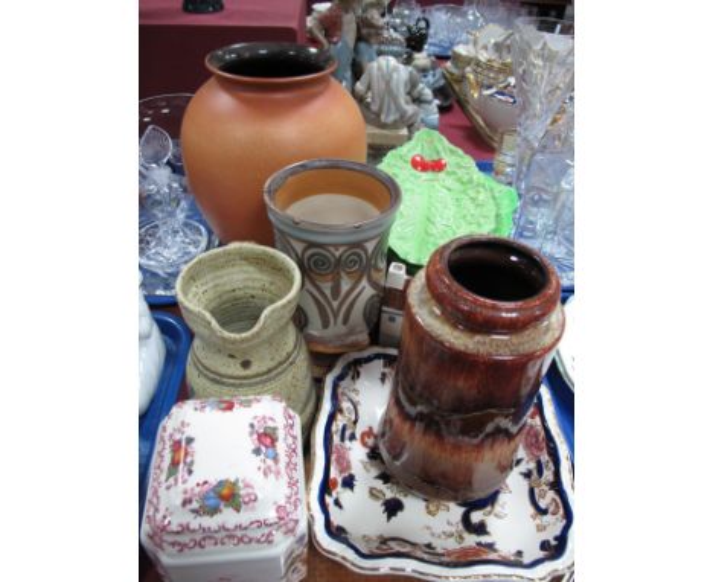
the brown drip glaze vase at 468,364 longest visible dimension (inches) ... 7.7
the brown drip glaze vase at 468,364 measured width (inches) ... 4.1
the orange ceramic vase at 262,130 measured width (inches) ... 7.6
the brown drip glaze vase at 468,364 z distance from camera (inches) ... 19.7
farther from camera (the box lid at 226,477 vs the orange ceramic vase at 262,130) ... orange ceramic vase
